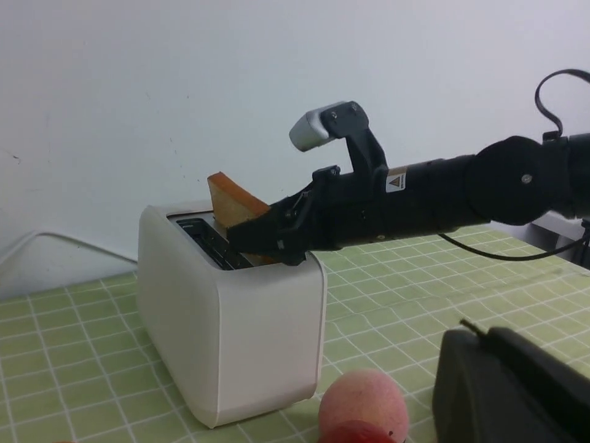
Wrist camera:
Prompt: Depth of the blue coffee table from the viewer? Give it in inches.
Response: I can't answer that: there isn't a blue coffee table in the photo.

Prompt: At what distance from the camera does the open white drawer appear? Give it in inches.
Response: I can't tell, because I don't see any open white drawer.

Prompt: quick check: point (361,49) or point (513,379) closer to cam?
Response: point (513,379)

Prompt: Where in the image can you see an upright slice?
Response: (233,206)

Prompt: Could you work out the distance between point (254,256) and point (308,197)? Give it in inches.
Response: 3.3 inches

